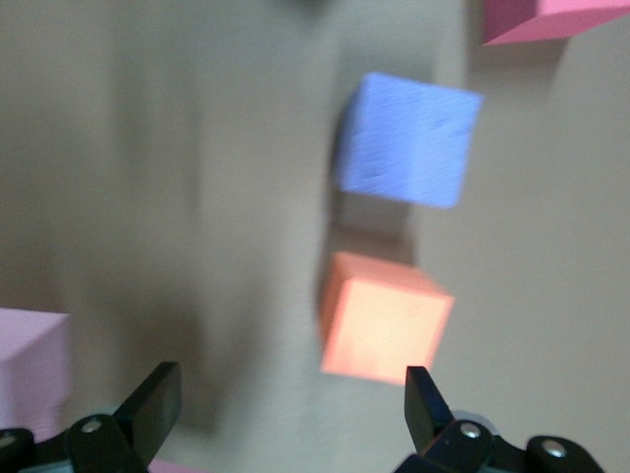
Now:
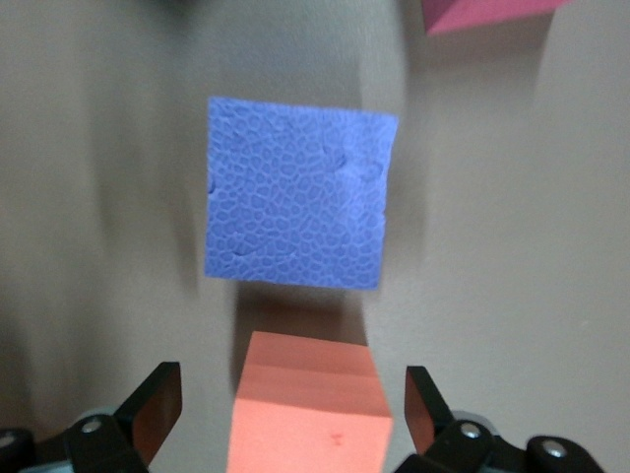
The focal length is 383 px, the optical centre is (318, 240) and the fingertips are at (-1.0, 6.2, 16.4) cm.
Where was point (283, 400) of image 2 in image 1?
[381, 281]
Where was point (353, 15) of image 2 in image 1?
[435, 27]
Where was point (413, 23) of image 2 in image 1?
[473, 36]
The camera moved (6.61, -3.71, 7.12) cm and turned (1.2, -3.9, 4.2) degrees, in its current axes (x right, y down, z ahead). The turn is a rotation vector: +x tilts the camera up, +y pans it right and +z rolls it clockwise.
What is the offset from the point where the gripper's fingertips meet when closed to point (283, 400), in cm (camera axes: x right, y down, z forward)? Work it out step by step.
Match in image 1: (381, 281)
Lens distortion: small
Without the rotation = (381, 281) rotated by (-1.2, 3.9, -4.2) degrees = (411, 284)
Parallax in x = 411 − 283 = 128 px
Pixels from centre = 411 − 318 = 93 px
Depth = (focal length × move right − pixels from centre × move ahead) / parallax = (383 × 6.61 − 93 × 7.12) / 128 = (2531.63 − 662.16) / 128 = 1869.47 / 128 = 14.6 cm
Right of the camera = (x − centre x) × depth / focal length = (283 − 318) × 14.6 / 383 = -1.3 cm
Down from the camera = (y − centre y) × depth / focal length = (400 − 240) × 14.6 / 383 = 6.1 cm
Offset = (right, down, depth) − fingertips = (-1.3, 6.1, 14.6) − (-1.0, 6.2, 16.4) = (-0.3, -0.1, -1.8) cm
If I closed now, would that point be between the fingertips? yes
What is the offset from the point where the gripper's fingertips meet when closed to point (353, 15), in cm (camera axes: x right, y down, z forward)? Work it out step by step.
Match in image 1: (435, 27)
Lens distortion: small
Without the rotation = (435, 27) rotated by (-1.2, 3.9, -4.2) degrees = (447, 24)
Parallax in x = 447 − 353 = 94 px
Pixels from centre = 447 − 318 = 129 px
Depth = (focal length × move right − pixels from centre × move ahead) / parallax = (383 × 6.61 − 129 × 7.12) / 94 = (2531.63 − 918.48) / 94 = 1613.15 / 94 = 17.2 cm
Right of the camera ≈ 1.6 cm
Down from the camera ≈ -10.3 cm
Offset = (right, down, depth) − fingertips = (1.6, -10.3, 17.2) − (-1.0, 6.2, 16.4) = (2.6, -16.5, 0.8) cm
If I closed now, would that point be between the fingertips? no
